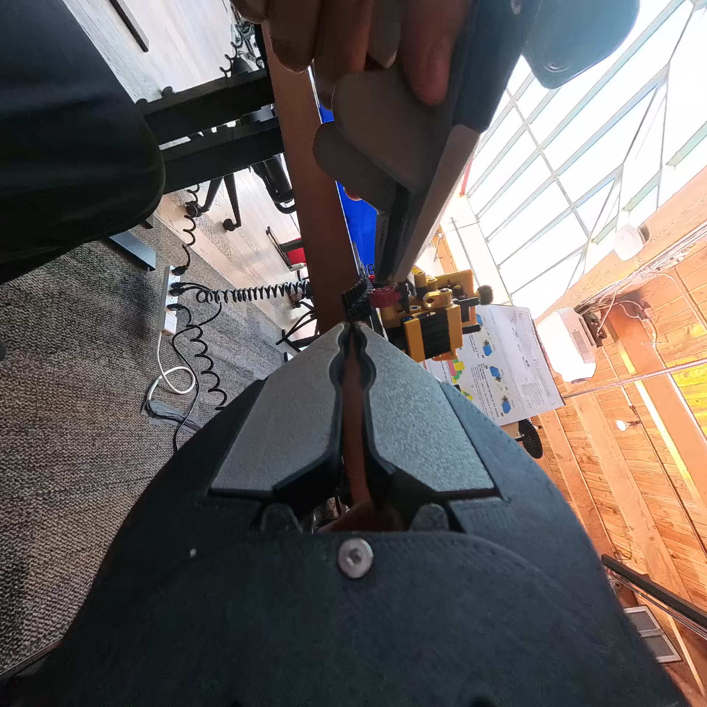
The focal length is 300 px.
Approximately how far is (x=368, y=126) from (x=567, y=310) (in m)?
3.713

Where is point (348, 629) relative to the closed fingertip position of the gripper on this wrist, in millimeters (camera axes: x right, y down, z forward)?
(0, 53, -111)

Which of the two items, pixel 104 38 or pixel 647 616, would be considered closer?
pixel 104 38

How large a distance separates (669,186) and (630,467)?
3816 millimetres

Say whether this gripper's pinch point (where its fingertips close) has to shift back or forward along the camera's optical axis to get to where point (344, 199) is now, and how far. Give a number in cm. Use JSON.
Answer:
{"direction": "forward", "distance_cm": 28.3}

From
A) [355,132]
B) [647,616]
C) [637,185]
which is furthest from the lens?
[637,185]

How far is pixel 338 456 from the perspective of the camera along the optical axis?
0.251 ft

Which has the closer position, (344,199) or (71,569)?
(344,199)

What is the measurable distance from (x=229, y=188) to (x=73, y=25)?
62.68 inches

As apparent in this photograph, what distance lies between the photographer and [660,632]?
5.764ft

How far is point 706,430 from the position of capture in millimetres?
2757

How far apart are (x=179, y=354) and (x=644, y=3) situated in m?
7.971

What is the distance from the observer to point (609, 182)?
4692 millimetres

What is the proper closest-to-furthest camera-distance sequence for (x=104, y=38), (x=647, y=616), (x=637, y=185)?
(x=104, y=38), (x=647, y=616), (x=637, y=185)

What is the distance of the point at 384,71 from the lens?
0.111 metres

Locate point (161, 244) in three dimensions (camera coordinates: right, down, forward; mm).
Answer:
(-738, -419, 1138)

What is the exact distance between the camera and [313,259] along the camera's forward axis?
191mm

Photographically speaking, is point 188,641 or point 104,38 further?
point 104,38

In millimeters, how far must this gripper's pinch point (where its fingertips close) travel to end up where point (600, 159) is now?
6786

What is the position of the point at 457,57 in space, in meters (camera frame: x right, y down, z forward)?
(0.038, -0.109, 0.109)

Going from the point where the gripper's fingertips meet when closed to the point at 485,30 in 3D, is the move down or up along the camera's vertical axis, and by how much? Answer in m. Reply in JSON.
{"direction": "up", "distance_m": 0.098}

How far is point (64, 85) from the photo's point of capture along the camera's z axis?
202 millimetres

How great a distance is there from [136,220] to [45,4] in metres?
0.153

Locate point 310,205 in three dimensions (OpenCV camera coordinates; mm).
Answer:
(-29, -102, 204)

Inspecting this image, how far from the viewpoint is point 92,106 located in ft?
0.727

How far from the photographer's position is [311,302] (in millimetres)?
3126

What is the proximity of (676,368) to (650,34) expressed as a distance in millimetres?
5360
